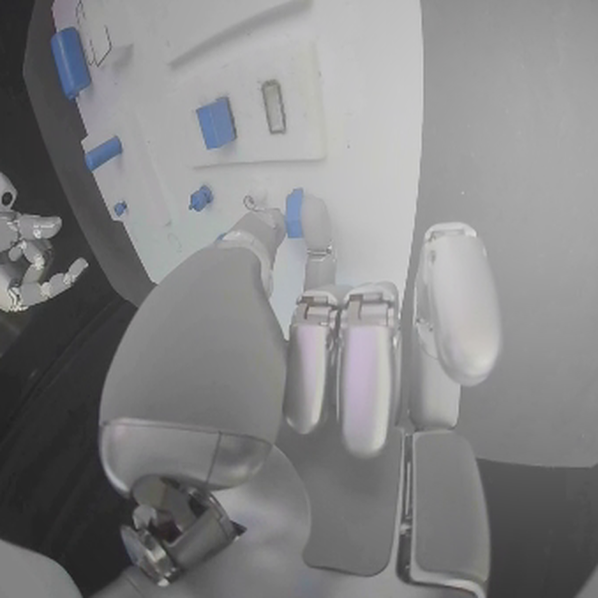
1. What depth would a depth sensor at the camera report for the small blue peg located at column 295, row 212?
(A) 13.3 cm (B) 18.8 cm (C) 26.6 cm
A
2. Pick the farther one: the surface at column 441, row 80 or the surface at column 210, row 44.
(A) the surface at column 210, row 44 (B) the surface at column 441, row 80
A
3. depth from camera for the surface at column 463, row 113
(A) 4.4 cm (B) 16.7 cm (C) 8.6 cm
C
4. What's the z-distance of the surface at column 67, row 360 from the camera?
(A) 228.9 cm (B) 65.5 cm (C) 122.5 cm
B
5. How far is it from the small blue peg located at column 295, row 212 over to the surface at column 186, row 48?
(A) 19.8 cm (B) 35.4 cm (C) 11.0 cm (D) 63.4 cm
C
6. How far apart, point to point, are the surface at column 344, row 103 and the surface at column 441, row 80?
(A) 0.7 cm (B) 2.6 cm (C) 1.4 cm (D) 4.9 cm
D
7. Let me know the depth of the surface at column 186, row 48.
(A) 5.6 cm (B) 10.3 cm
B
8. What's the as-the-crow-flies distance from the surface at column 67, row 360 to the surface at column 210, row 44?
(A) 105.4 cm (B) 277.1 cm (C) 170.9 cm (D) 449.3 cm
A
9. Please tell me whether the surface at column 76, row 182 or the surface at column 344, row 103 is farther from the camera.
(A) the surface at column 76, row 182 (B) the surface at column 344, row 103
A
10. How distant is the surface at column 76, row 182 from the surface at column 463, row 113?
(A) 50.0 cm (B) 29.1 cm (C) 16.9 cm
A
